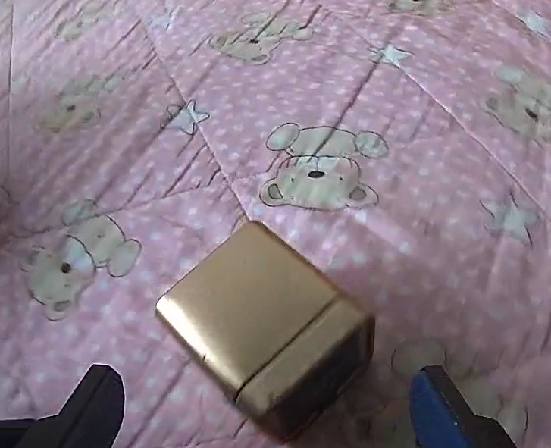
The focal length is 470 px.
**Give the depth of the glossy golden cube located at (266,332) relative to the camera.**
128 mm

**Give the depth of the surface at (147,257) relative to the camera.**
202 mm

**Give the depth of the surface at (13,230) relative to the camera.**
227 mm

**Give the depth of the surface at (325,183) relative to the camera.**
211 mm

